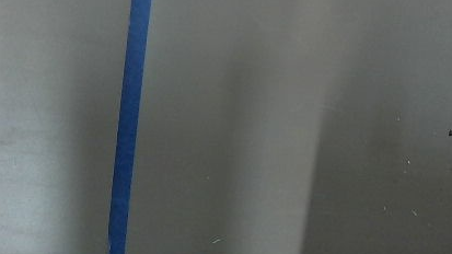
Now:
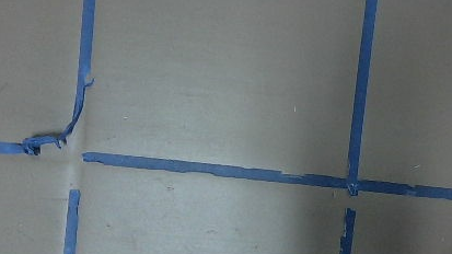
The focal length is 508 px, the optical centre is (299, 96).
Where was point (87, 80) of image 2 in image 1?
out of view
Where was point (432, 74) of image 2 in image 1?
[241, 110]
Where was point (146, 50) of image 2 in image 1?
out of view
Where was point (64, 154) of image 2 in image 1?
out of view
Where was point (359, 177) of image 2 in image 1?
out of view
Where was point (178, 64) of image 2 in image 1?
out of view
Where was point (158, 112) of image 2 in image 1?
out of view
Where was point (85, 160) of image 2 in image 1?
out of view
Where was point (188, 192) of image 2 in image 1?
out of view
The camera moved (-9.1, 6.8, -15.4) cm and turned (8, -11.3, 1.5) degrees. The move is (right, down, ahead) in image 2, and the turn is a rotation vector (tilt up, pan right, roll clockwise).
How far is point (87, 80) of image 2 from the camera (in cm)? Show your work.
In image 1: out of view, so can't triangulate
Depth ~ 43.8 cm
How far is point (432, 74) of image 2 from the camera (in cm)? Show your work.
In image 1: (241, 110)
Lens distortion: small
With the camera's turn undone = (241, 110) rotated by (-8, 11.3, -1.5) degrees = (343, 182)
Shift in y = 182 - 74 = 108 px
Pixels from centre = 182 - 96 = 86 px
Depth = (focal length * move down - pixels from centre * move ahead) / shift = (508 * 6.8 - 86 * (-15.4)) / 108 = (3454.4 - (-1324.4)) / 108 = 4778.8 / 108 = 44.2 cm
